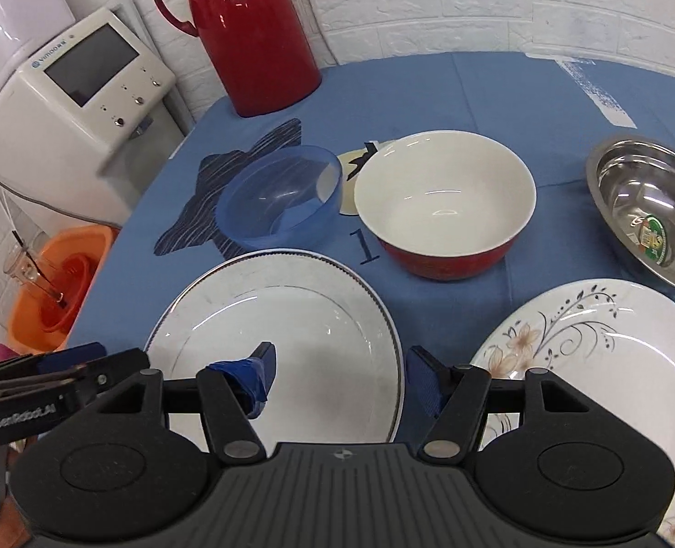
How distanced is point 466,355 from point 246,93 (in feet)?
1.384

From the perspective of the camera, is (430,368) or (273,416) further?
(273,416)

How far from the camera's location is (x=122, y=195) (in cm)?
48.1

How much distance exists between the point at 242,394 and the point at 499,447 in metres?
0.074

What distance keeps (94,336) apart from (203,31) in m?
0.395

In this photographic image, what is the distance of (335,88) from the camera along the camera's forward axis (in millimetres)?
417

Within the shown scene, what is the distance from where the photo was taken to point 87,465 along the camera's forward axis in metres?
0.042

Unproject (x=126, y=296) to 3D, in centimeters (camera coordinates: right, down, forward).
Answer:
(-21.3, 2.4, 29.6)

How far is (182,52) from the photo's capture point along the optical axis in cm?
46.5

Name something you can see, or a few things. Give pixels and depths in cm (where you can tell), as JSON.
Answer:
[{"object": "translucent blue bowl", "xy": [279, 197], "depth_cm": 29.4}, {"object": "worktop", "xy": [435, 87], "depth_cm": 35.6}, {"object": "steel bowl", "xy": [651, 210]}, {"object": "tall red thermos", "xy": [254, 36], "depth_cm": 34.8}]

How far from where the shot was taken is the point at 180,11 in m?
0.395

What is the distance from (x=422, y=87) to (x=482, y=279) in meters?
0.279

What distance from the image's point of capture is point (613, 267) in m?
0.180

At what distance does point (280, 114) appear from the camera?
41.0cm

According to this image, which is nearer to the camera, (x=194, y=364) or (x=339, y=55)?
(x=194, y=364)

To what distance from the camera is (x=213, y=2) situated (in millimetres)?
305

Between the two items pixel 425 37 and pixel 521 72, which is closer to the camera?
pixel 521 72

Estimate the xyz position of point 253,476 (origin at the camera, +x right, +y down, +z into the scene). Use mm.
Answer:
(-14, 34, 49)
